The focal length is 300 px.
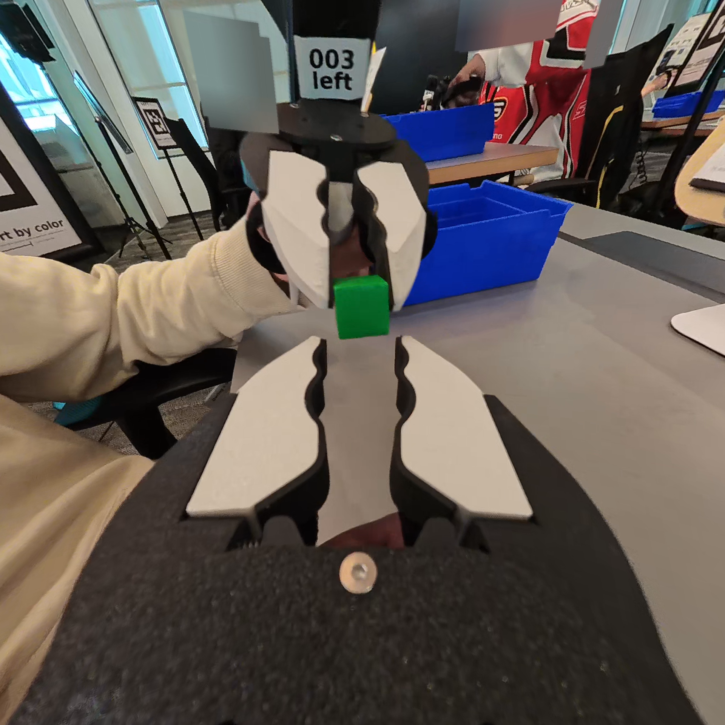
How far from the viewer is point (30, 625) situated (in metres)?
0.21

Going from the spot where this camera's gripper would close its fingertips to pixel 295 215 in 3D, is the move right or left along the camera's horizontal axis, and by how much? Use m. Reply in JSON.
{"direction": "left", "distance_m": 0.026}

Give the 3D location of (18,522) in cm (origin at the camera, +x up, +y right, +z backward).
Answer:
(-13.0, -28.0, -24.7)

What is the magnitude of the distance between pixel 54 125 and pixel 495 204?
5058 mm

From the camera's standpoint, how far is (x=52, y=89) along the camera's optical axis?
10.312 ft

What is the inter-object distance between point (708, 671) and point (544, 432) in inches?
5.50

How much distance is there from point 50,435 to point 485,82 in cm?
141.2

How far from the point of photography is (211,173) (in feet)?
6.33

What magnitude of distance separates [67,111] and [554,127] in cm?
464.2

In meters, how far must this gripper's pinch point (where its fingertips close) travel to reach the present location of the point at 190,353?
0.34

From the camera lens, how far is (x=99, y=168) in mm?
3221

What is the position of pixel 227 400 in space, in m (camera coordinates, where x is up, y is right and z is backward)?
(-0.011, -0.040, -0.090)

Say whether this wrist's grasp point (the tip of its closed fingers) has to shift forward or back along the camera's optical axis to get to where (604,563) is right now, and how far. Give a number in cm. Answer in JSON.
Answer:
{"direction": "back", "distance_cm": 8.9}

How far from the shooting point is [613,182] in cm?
123.3

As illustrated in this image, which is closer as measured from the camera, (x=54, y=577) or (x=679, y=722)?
(x=679, y=722)

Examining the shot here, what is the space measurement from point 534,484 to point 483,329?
33.1 cm

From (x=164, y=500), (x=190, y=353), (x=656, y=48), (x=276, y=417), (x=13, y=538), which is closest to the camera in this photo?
(x=164, y=500)

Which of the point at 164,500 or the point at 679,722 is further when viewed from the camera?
the point at 164,500

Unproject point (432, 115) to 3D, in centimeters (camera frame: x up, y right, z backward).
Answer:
(59.5, 16.8, -73.2)

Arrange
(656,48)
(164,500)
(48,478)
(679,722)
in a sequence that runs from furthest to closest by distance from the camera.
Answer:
(656,48), (48,478), (164,500), (679,722)

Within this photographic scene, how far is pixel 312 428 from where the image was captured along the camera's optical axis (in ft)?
0.27

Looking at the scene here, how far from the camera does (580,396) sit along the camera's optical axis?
0.908 feet

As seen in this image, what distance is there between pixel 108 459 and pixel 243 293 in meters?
0.26

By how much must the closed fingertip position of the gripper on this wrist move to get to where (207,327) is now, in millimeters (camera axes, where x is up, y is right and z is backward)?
(31, -180, -211)

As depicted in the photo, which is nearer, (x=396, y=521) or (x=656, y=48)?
(x=396, y=521)

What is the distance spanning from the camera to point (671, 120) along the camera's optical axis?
1.87 metres

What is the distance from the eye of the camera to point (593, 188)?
47.56 inches
